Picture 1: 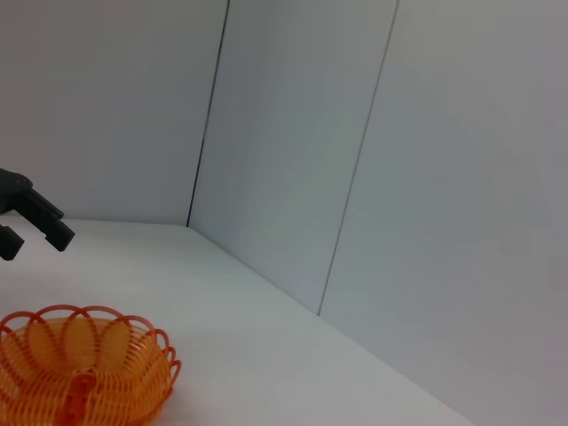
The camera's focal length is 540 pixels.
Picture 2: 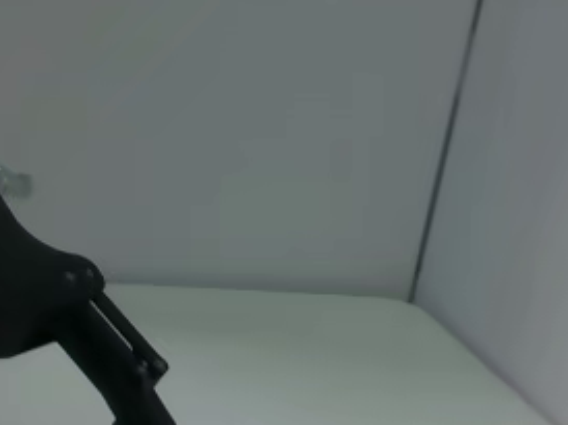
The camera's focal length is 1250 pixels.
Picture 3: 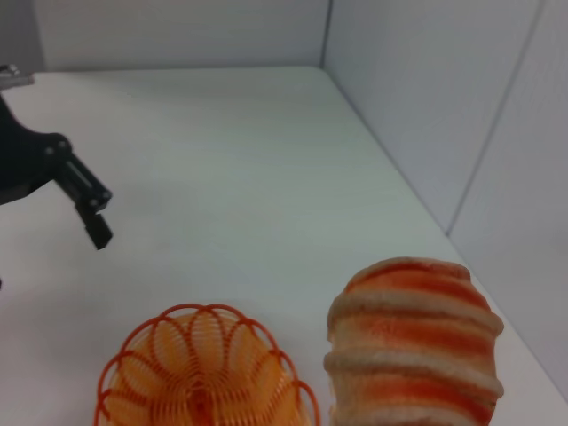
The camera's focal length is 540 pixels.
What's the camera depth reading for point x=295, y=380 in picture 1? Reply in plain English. The depth is 507 mm.
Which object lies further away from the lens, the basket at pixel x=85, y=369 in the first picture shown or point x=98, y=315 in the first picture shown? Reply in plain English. Point x=98, y=315 in the first picture shown, by depth.
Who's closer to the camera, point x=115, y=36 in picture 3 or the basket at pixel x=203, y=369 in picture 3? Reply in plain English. The closer one is the basket at pixel x=203, y=369 in picture 3.
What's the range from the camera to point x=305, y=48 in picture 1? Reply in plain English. About 704 mm from the camera.
